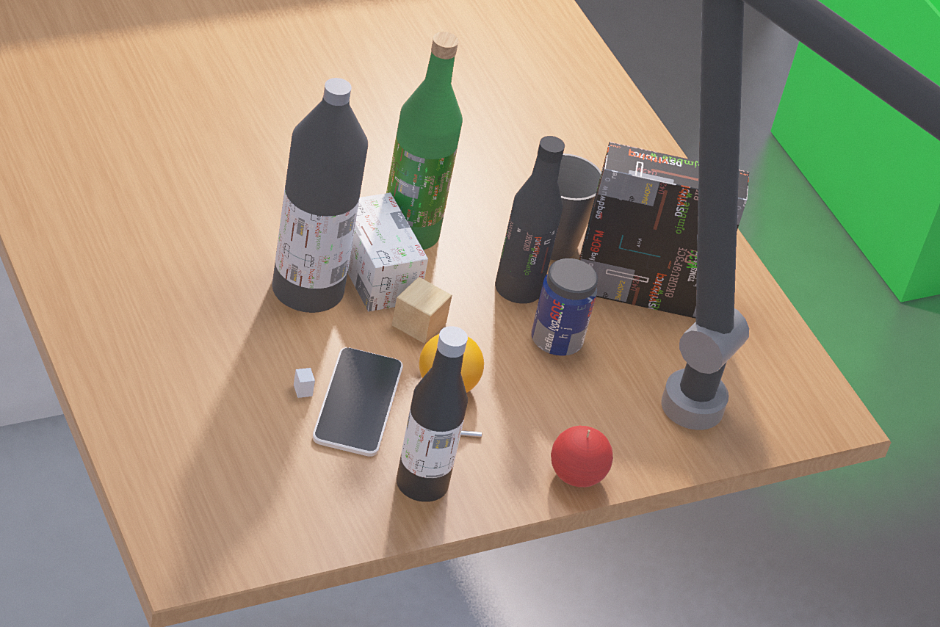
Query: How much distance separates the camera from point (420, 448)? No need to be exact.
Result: about 2.5 metres
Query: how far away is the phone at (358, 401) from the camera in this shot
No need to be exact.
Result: about 2.6 metres
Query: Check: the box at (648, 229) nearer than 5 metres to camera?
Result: yes
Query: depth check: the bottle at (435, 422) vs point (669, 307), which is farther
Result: point (669, 307)
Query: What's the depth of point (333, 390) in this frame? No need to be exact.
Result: about 2.6 metres
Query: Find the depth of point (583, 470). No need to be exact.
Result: about 2.5 metres
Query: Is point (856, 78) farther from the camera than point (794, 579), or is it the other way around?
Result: point (794, 579)
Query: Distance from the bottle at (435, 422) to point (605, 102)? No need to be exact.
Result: about 0.8 metres
